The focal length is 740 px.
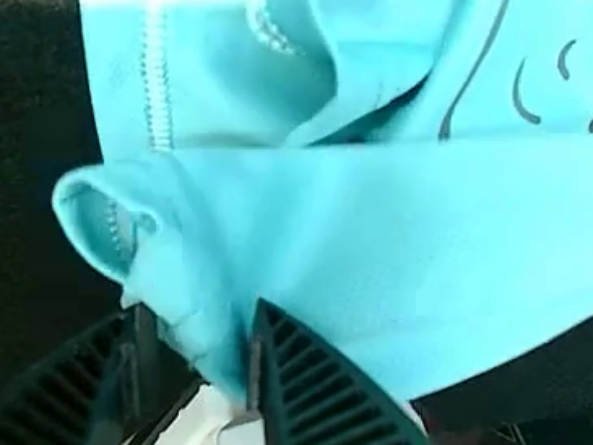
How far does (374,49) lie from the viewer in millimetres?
156

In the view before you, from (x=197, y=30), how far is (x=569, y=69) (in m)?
0.08

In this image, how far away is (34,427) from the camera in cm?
9.7

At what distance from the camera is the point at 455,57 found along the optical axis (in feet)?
0.53

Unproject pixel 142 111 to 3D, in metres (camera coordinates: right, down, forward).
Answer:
(-0.033, -0.024, 0.155)

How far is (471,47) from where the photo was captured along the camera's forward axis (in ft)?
0.53

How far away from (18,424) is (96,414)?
0.01m

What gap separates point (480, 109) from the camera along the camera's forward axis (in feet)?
0.52

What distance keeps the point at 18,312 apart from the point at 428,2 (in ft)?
0.45

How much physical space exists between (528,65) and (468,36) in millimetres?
14

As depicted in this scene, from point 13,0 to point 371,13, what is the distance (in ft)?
0.24

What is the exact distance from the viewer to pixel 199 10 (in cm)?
14.8

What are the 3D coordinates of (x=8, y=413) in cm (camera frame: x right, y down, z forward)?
(-4.0, 2.6, 9.9)

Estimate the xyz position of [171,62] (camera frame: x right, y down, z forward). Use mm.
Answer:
(-26, -33, 151)

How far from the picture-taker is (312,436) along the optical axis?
0.10 m

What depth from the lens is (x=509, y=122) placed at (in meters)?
0.16

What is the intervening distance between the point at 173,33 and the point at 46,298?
95mm

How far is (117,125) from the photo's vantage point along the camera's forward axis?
0.16 metres

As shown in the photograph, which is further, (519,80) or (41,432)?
(519,80)
